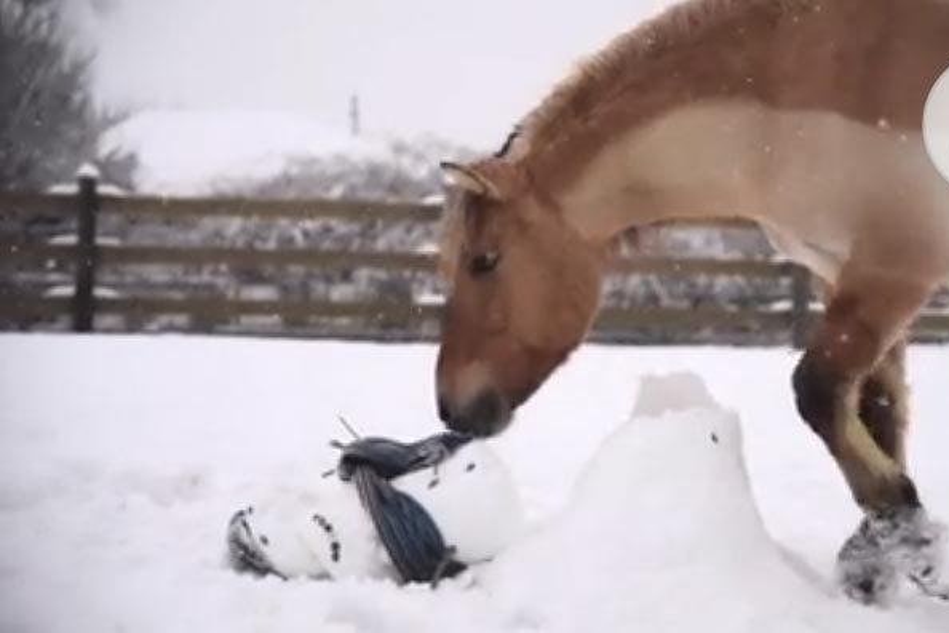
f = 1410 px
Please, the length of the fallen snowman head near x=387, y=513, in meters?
Approximately 0.62 m

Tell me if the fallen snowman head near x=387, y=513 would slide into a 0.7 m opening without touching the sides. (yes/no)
Yes

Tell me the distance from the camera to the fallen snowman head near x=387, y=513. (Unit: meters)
Approximately 2.98 m

